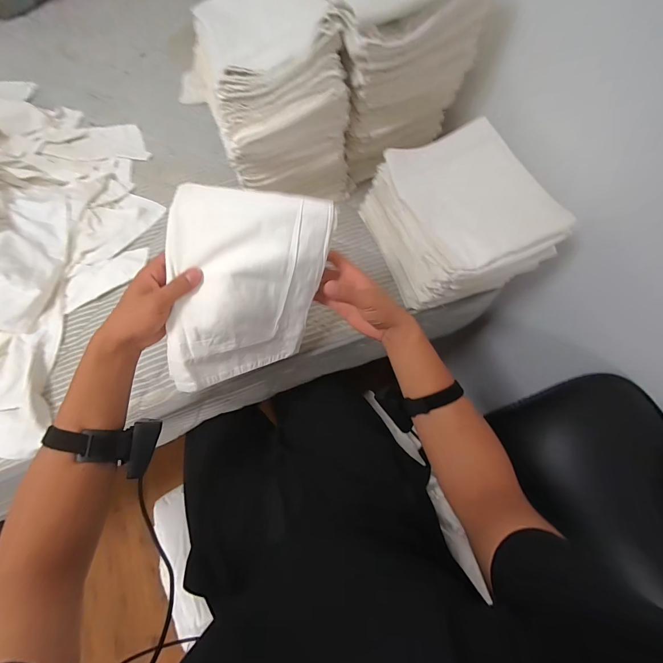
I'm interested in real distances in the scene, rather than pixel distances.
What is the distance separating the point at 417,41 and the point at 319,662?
0.837 metres

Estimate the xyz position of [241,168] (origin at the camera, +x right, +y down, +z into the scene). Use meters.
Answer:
(-0.159, -0.287, 0.575)

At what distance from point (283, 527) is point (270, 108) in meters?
0.632

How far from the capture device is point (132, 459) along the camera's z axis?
15.83 inches

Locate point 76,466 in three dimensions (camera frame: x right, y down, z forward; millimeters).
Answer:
(-278, 147, 356)

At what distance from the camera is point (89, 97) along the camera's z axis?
895 mm

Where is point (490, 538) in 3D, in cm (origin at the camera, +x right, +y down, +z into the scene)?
(17.1, 22.3, 35.3)

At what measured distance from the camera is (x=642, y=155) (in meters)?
0.490

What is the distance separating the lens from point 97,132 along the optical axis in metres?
0.830

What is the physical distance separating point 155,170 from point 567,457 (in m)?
1.066

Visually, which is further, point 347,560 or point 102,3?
point 102,3

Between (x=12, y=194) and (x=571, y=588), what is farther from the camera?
(x=12, y=194)

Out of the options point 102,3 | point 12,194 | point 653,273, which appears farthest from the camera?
point 102,3

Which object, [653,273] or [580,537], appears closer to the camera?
[653,273]

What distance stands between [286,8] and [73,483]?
2.404 ft

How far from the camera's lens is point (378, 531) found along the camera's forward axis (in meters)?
0.459

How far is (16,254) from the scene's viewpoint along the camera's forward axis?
61.0 centimetres

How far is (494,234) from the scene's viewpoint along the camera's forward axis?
1.681 feet

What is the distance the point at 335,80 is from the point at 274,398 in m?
0.589

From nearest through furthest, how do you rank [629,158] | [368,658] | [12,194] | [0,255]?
[368,658] < [629,158] < [0,255] < [12,194]

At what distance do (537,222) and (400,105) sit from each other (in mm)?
323

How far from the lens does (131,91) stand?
35.14 inches

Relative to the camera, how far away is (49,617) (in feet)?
0.974
